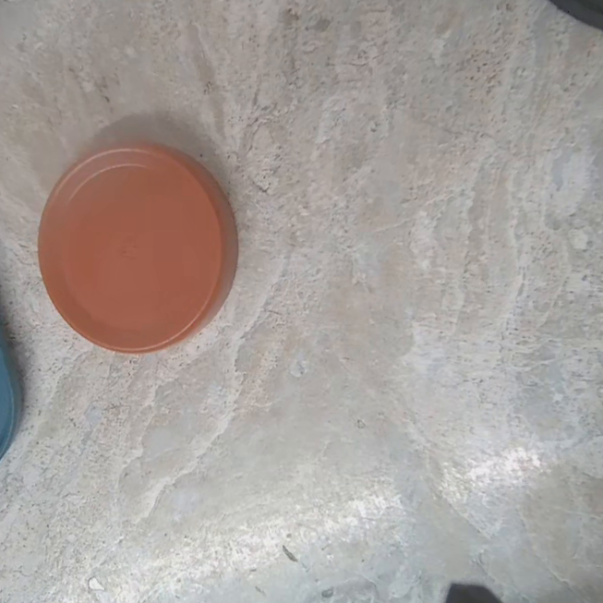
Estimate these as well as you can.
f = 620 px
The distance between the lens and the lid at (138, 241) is 25.8 cm.
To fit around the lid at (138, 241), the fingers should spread 8.5 cm.
